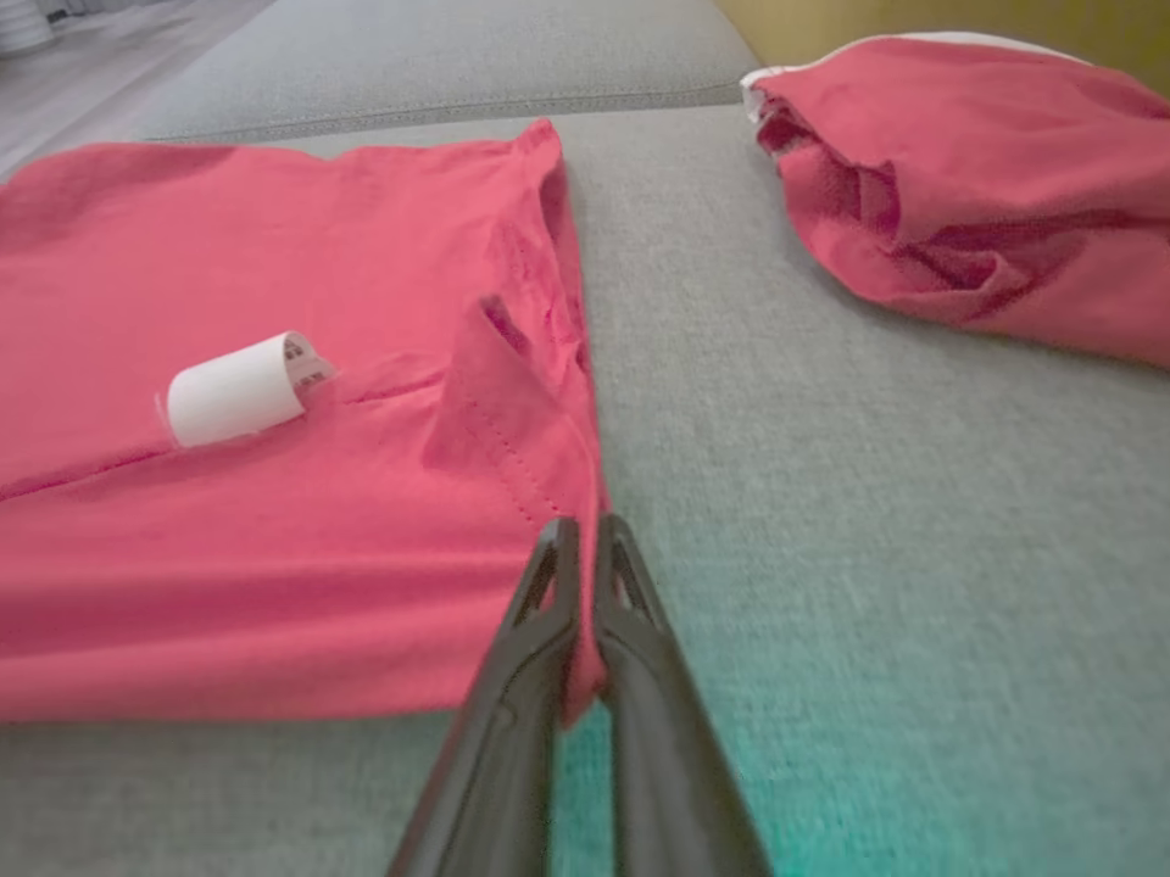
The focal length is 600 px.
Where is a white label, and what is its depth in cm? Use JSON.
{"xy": [237, 390], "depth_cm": 12.9}
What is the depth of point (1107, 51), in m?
0.38
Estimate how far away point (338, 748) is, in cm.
10.3
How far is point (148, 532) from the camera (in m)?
0.12
